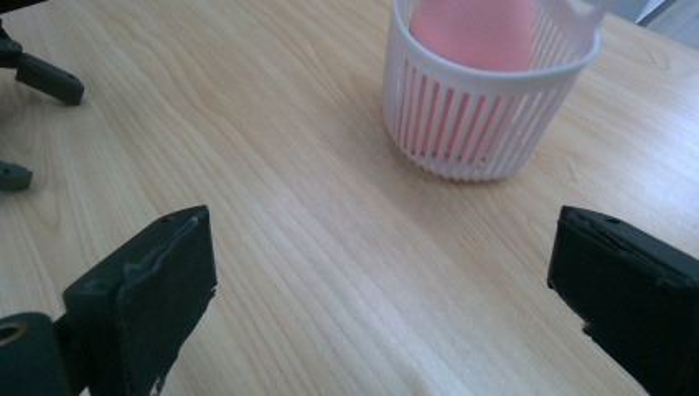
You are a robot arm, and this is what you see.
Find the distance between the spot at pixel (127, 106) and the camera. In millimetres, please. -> 281
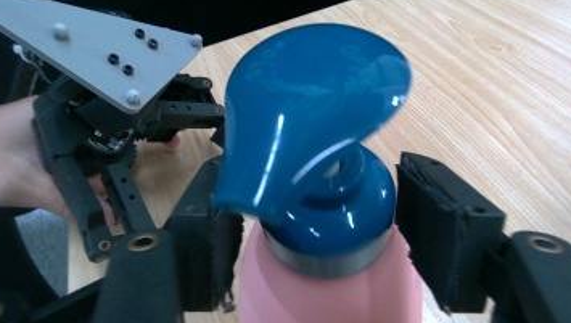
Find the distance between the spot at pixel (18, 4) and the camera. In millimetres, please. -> 133
